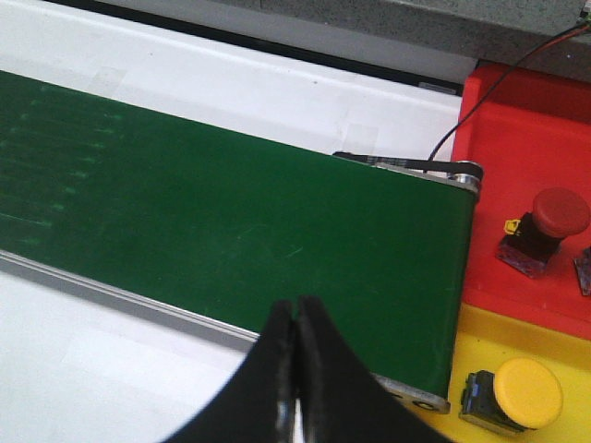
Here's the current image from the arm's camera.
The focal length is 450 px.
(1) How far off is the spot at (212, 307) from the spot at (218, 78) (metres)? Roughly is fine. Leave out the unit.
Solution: 0.28
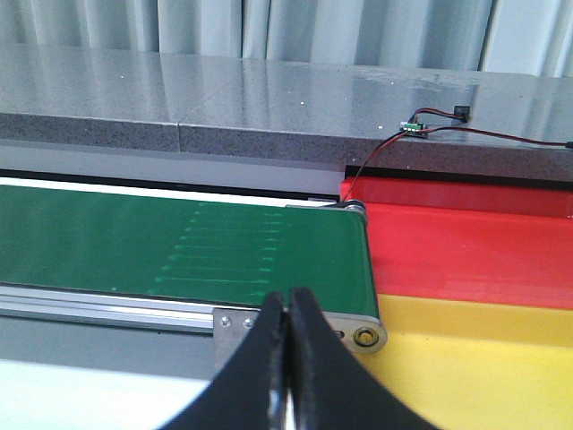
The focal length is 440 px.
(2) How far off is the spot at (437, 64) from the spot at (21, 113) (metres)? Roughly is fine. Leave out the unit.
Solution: 0.95
